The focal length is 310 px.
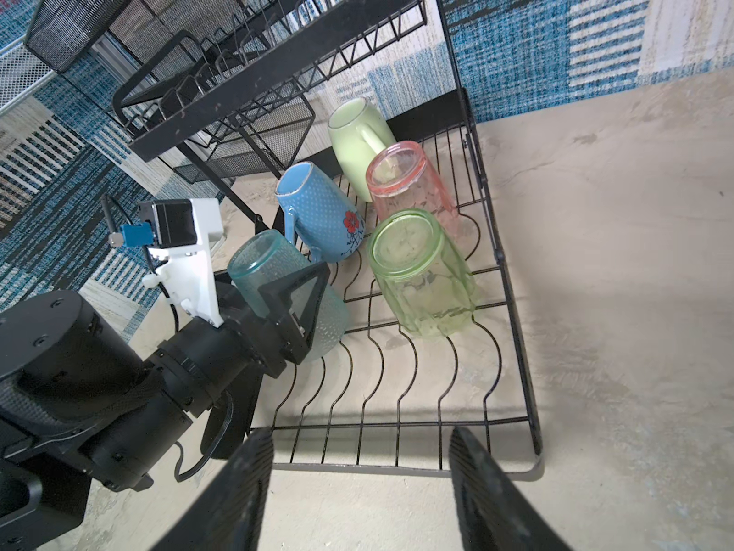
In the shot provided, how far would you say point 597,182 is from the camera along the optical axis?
0.325 metres

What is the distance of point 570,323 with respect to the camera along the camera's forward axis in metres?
0.269

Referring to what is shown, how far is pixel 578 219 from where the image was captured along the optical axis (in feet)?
1.028

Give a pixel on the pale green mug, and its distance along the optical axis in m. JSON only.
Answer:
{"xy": [353, 137], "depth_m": 0.372}

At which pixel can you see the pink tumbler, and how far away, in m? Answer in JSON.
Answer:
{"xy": [405, 186], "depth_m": 0.294}

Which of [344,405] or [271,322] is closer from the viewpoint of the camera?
[271,322]

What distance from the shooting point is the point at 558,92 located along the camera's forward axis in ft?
1.390

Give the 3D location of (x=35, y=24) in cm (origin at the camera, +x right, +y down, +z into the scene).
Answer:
(-46.4, -32.7, 41.7)

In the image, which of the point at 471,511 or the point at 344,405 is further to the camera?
the point at 344,405

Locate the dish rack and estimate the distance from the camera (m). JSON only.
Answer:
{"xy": [377, 468], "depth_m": 0.276}

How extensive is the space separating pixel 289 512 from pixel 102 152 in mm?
735

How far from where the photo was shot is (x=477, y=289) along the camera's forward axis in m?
0.304

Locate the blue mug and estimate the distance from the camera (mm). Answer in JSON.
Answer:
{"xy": [320, 215], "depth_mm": 360}

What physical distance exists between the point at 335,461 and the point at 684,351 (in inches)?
11.50

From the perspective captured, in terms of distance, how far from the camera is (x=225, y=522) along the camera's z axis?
6.5cm

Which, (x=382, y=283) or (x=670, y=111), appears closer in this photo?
(x=382, y=283)

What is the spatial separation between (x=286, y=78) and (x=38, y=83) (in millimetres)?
566

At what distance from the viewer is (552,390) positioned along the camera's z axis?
0.822ft

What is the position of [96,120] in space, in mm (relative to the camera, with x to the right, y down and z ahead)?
(-555, -296, 617)

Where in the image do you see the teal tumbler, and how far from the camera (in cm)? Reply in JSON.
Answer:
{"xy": [258, 260], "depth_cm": 26.1}

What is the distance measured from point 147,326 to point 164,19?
1.721 ft

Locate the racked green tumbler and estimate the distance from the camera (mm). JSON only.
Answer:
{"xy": [420, 277], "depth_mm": 240}

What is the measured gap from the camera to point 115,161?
0.646 meters
